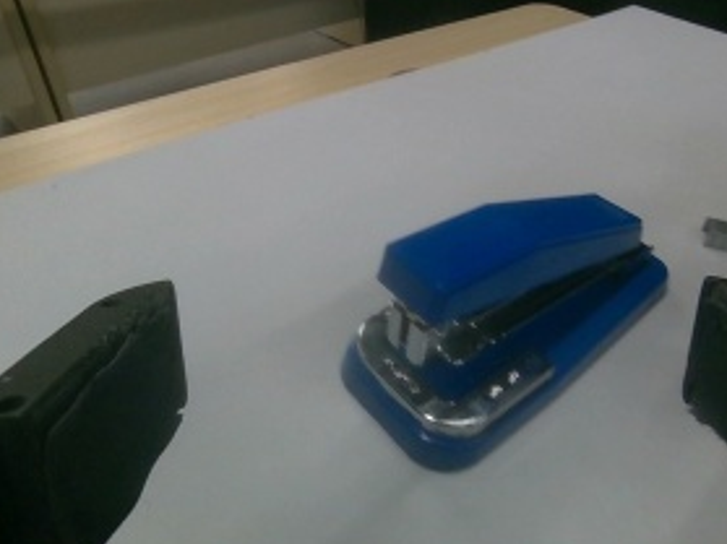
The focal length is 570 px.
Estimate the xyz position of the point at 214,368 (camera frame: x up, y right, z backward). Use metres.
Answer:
(-0.033, -0.051, -0.196)

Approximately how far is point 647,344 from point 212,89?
1.093 ft

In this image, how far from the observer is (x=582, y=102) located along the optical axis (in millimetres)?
356

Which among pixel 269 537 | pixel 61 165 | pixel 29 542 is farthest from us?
pixel 61 165

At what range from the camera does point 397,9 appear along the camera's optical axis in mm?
1260

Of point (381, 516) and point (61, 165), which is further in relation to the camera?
point (61, 165)

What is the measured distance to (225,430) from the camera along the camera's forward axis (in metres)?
0.178

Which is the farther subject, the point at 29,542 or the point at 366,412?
the point at 366,412

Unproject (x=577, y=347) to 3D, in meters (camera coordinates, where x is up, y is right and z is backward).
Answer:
(-0.026, 0.074, -0.193)

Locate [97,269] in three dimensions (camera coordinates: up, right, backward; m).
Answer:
(0.001, -0.108, -0.231)

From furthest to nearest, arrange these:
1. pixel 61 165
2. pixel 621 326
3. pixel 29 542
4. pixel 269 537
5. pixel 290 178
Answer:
pixel 61 165 > pixel 290 178 > pixel 621 326 > pixel 269 537 > pixel 29 542

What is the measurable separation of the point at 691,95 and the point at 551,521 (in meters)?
0.327

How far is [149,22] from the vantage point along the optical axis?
1.337 m

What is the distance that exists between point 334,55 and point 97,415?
0.433 meters

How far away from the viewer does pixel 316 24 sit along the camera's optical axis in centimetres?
163.6

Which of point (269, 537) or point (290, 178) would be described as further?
point (290, 178)

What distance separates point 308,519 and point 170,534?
0.037m

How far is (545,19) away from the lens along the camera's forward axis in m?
0.532

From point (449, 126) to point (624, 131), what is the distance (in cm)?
10.4

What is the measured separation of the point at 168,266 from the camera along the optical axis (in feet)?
0.765

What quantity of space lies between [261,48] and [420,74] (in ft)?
4.251

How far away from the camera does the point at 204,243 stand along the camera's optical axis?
0.245 m

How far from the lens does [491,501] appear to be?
0.531ft
